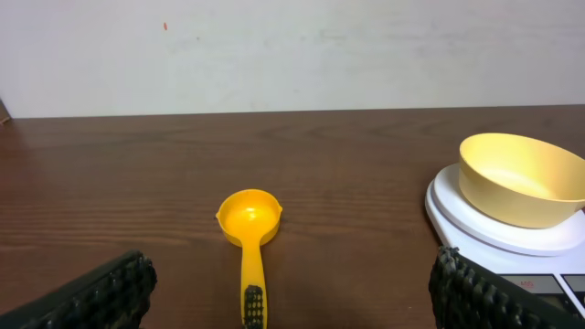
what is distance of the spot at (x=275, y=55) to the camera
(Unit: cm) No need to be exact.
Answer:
55 cm.
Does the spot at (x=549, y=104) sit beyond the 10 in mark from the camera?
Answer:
Yes.
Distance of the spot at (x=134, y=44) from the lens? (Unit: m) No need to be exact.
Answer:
0.53 m.
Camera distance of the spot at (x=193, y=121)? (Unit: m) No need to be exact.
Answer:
0.57 m.
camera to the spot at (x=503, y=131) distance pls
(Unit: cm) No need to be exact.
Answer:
52 cm.
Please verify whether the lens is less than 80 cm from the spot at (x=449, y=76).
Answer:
Yes.
